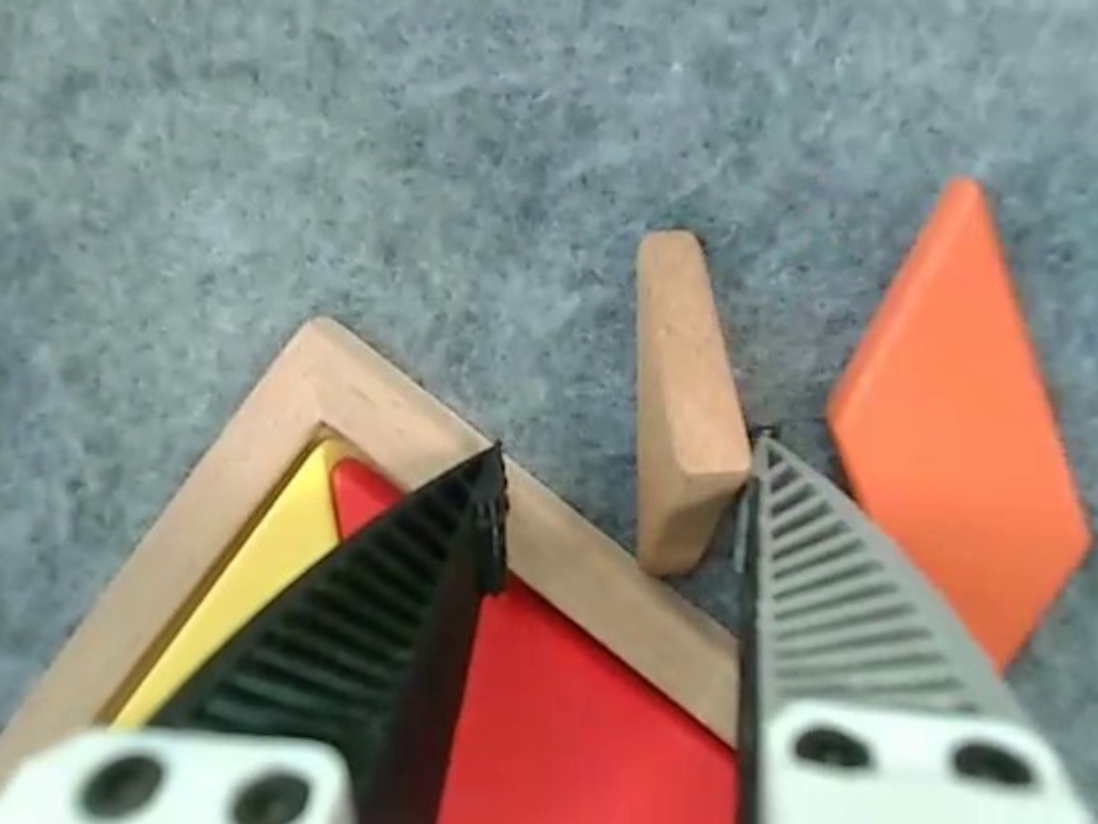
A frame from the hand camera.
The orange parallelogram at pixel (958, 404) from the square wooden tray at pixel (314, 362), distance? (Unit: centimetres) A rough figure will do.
about 8 cm
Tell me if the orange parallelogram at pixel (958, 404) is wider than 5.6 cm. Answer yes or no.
no
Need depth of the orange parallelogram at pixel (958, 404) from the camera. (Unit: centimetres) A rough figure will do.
about 11 cm
